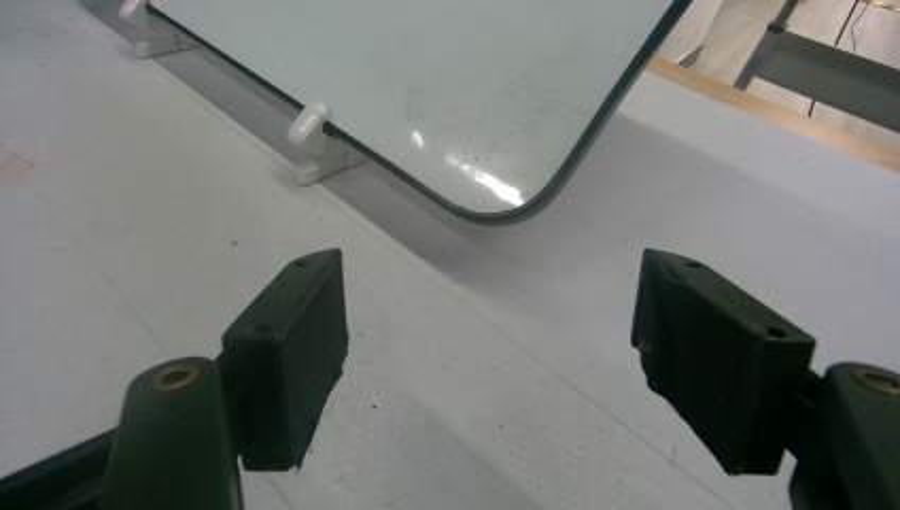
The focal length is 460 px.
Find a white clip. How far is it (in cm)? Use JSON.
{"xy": [332, 156], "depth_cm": 22.8}
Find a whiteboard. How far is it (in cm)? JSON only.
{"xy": [474, 88], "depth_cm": 19.2}
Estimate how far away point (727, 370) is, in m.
0.072
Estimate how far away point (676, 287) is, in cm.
8.3
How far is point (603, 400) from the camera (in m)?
0.168
